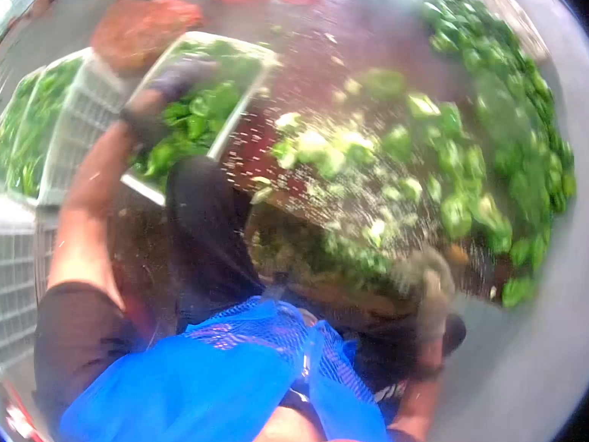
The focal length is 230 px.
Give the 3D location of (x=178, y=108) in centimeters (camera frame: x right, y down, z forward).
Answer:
(-30.2, -29.4, 50.6)

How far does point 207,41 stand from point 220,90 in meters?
0.220

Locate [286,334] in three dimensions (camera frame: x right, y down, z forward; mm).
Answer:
(-8, 136, 255)

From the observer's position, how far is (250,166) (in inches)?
17.68

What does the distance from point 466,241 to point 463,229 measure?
0.144 ft

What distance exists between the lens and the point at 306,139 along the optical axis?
0.421 m

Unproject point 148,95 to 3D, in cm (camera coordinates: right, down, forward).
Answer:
(-19.4, -16.9, 23.4)

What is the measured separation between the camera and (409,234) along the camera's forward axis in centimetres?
48.0

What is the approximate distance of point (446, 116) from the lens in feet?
1.396

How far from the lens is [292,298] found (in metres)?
0.466

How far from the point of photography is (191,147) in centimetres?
57.4

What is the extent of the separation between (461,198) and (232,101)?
0.627 m

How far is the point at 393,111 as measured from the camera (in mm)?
479

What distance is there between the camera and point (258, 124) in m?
0.453

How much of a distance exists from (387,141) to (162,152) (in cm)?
59.1

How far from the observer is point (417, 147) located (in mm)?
483
